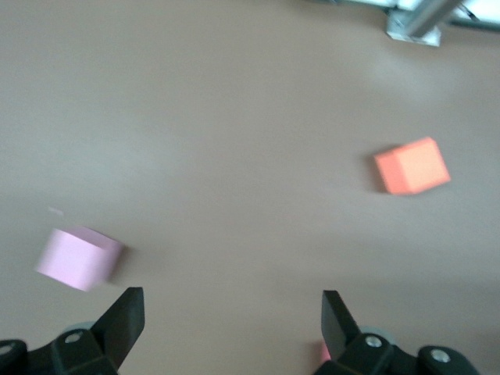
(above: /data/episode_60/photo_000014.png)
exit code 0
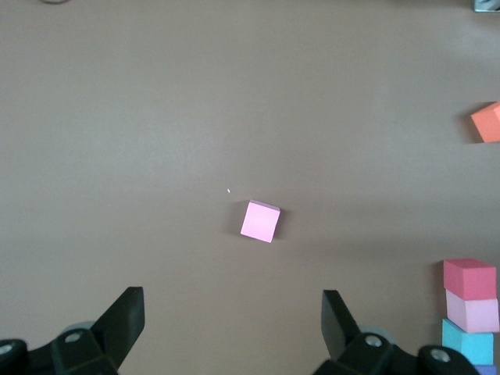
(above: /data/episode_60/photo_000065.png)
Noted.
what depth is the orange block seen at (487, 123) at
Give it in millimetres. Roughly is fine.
Roughly 572 mm
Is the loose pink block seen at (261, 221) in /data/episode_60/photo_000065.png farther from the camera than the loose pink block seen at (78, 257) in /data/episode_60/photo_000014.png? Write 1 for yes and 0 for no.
1
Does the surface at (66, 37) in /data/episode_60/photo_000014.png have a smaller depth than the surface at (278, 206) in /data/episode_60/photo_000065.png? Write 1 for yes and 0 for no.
1
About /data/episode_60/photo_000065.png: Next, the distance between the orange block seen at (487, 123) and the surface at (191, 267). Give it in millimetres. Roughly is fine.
Roughly 648 mm
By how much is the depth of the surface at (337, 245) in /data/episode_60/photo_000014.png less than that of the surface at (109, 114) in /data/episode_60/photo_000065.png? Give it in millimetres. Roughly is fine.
149 mm
